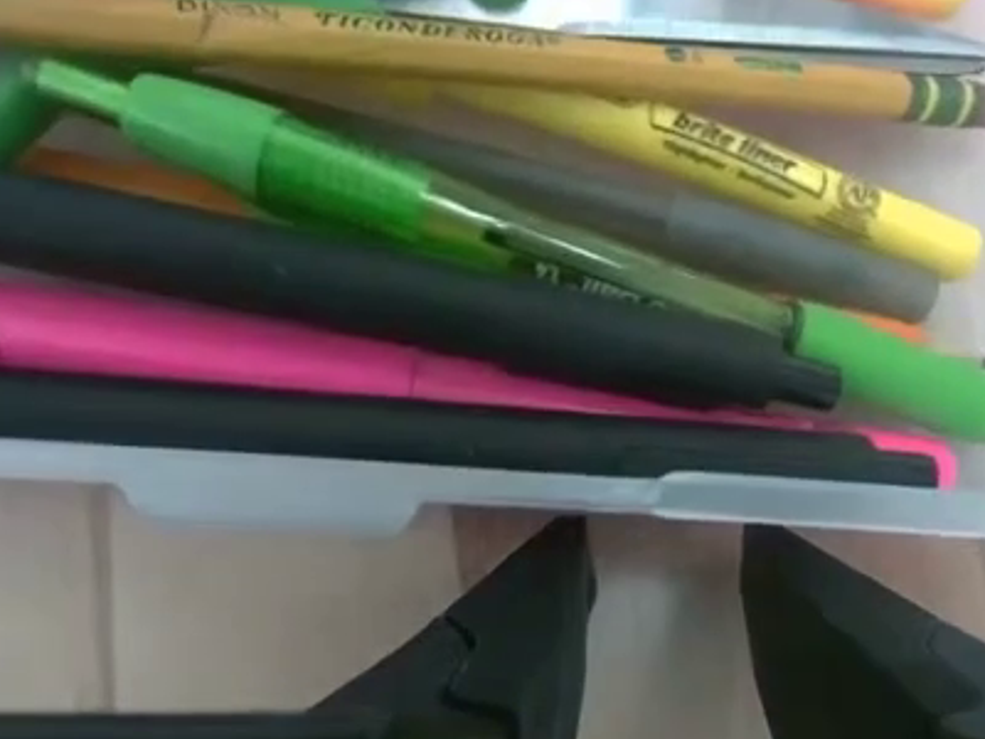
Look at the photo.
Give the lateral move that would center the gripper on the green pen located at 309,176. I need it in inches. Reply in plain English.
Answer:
I need to move sideways to line up with the green pen located at 309,176, and the move is 1.7 inches to the left.
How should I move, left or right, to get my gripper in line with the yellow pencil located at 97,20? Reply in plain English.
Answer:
The lateral correction needed for the yellow pencil located at 97,20 is to the left.
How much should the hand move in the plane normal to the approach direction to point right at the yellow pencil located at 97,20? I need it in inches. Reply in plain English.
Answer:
Aligning the claw with the yellow pencil located at 97,20 in the tool frame takes 2.6 inches to the left and 2.6 inches up.
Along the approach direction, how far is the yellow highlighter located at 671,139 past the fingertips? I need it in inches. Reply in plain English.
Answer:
The axial distance from the jaws to the yellow highlighter located at 671,139 is 0.7 inches.
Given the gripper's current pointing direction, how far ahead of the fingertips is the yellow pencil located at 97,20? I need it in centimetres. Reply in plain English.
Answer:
The axial distance from the jaws to the yellow pencil located at 97,20 is 0.6 centimetres.
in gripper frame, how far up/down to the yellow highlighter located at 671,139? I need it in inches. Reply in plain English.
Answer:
The TCP, moving up or down in the gripper frame to center on the yellow highlighter located at 671,139, needs to go 2.1 inches up.
